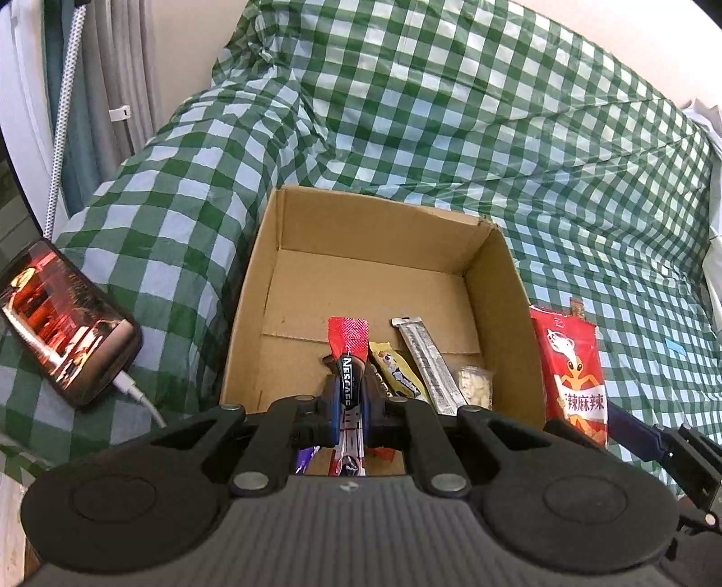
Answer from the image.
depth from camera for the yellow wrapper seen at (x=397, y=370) Approximately 33.1 centimetres.
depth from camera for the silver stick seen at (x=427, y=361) Approximately 34.3 centimetres.
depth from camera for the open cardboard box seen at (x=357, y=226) Approximately 40.3 centimetres.
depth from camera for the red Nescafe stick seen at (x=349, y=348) Approximately 15.8 centimetres.
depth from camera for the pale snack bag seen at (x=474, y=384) Approximately 33.6 centimetres.
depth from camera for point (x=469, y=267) Approximately 44.8 centimetres.
